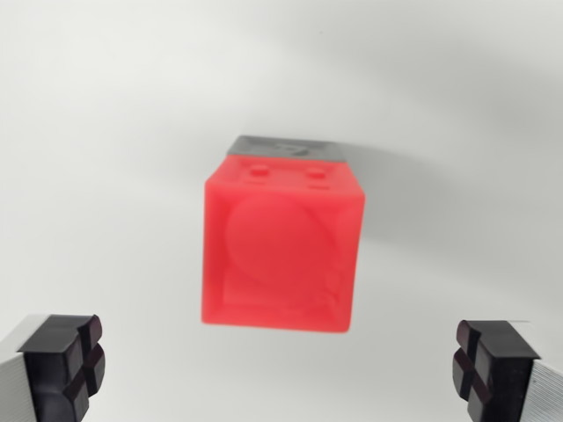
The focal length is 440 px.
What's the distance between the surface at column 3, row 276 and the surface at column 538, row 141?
~13 inches
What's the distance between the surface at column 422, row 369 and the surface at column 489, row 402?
~8 inches
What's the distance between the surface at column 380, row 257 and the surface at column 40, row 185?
~8 inches
